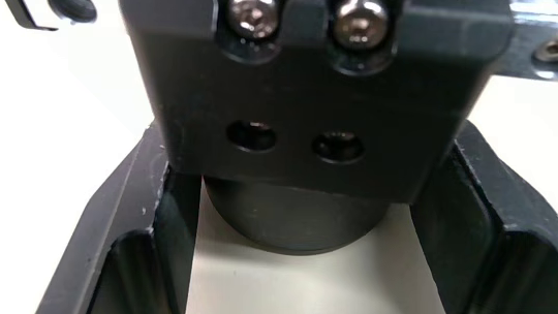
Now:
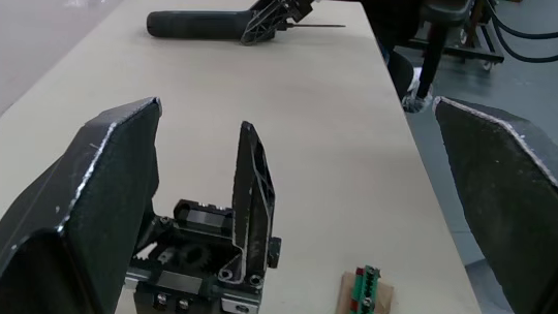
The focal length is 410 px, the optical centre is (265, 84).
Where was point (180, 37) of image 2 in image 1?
out of view
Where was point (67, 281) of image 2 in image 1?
on the gripper
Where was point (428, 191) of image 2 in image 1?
out of view
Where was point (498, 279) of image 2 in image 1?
on the gripper
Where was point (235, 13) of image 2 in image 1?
out of view
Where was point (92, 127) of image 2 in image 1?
on the gripper
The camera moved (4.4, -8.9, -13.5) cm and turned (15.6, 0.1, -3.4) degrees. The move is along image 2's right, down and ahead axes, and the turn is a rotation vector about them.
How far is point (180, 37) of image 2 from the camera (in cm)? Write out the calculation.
Same point in image 1: out of view, so can't triangulate
Estimated depth: about 54.6 cm
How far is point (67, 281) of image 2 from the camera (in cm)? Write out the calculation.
Same point in image 1: it moves with the camera, so can't triangulate
Estimated depth: about 6.2 cm
